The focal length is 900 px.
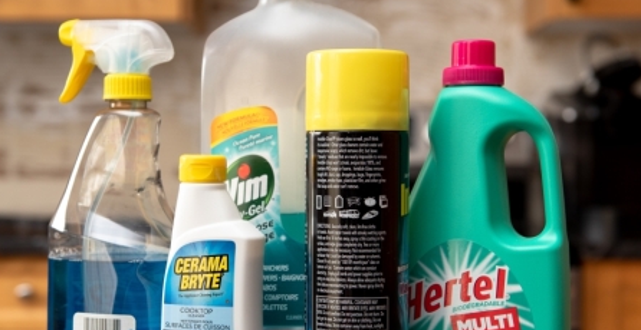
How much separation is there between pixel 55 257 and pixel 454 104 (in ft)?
0.95

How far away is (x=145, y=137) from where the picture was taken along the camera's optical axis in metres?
0.63

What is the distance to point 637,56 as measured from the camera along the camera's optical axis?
2474 millimetres

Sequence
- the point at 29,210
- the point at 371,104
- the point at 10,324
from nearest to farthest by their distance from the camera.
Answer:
1. the point at 371,104
2. the point at 10,324
3. the point at 29,210

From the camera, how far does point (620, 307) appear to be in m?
1.95

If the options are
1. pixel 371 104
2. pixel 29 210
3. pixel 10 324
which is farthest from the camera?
pixel 29 210

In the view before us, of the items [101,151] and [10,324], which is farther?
[10,324]

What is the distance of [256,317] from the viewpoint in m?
0.56

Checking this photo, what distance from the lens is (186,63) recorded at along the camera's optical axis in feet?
8.17

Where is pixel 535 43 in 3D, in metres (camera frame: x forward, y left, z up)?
(2.51, -0.59, 0.34)

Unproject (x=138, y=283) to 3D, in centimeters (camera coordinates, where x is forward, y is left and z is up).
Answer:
(60, 12, -8)

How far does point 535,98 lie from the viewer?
2.50m

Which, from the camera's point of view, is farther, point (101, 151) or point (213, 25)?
point (213, 25)

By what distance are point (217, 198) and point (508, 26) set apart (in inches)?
81.0

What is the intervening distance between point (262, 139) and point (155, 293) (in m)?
0.13

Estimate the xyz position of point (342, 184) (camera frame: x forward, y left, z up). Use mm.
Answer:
(546, -13, -12)

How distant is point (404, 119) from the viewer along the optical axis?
1.86 ft

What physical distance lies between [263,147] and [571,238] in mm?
1578

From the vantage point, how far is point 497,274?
1.92 ft

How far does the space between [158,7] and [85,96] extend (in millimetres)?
426

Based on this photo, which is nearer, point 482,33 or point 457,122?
point 457,122

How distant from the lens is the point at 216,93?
67cm

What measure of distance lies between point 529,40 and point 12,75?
4.69ft
